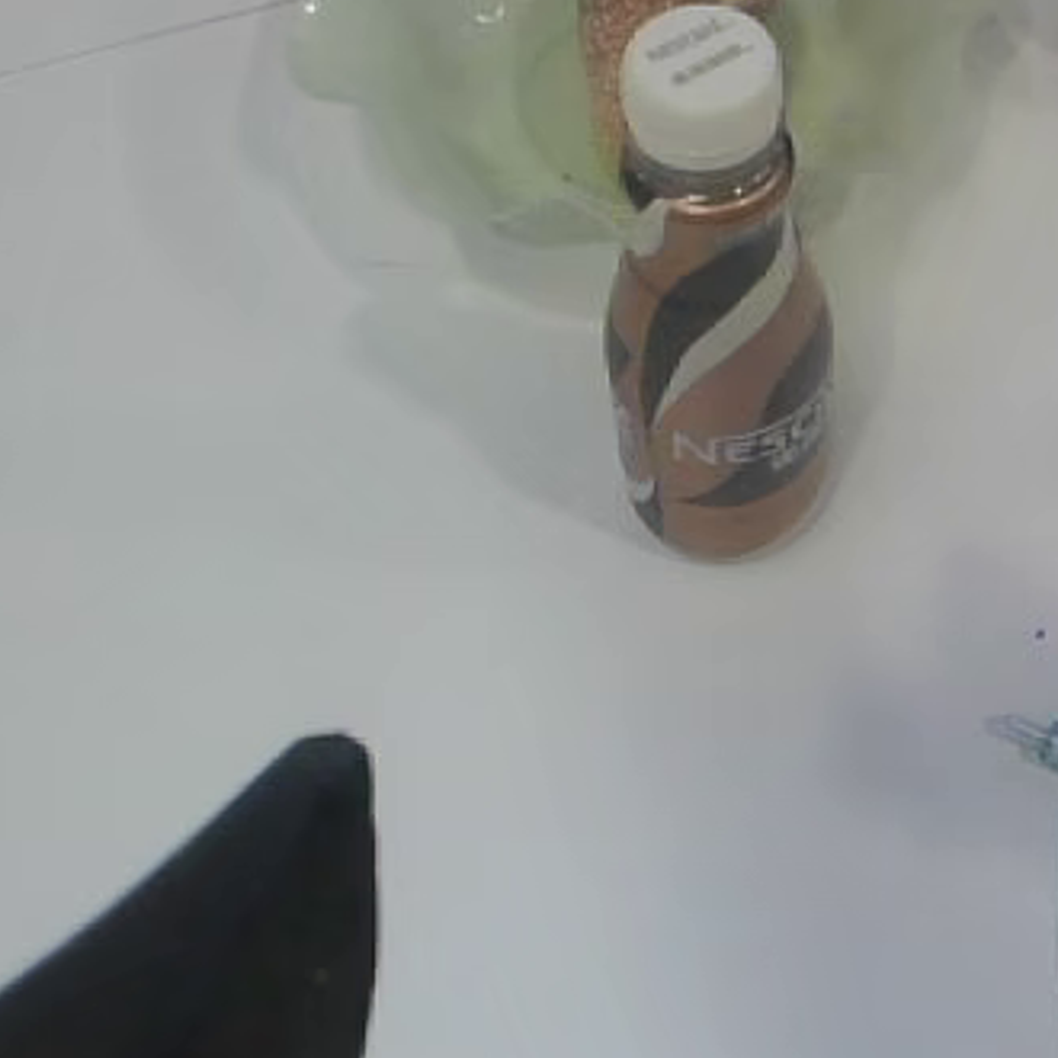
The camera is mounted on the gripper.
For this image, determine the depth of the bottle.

About 0.351 m.

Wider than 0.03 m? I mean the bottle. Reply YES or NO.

YES.

